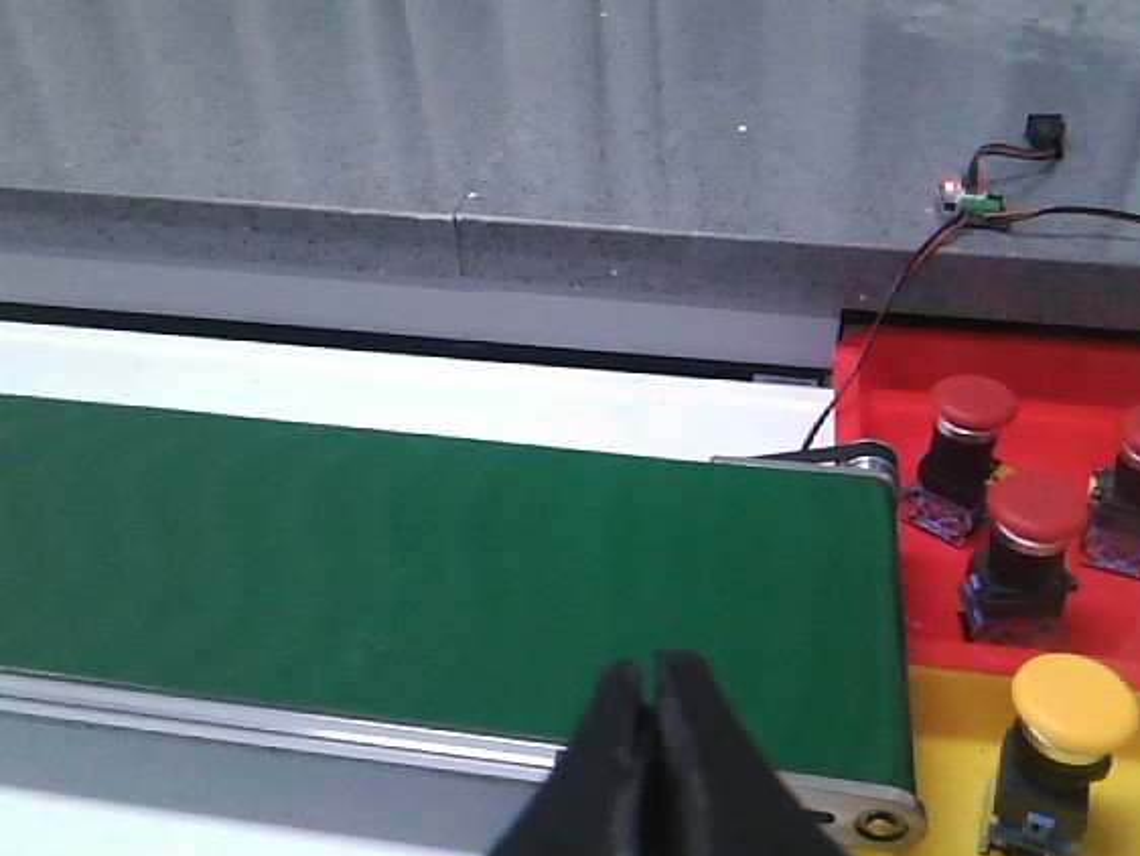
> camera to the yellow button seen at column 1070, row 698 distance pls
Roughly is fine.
32 centimetres.
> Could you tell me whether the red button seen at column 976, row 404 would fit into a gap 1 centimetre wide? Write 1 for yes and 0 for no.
0
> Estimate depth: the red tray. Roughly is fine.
57 centimetres.
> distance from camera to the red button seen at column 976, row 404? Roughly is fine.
44 centimetres.
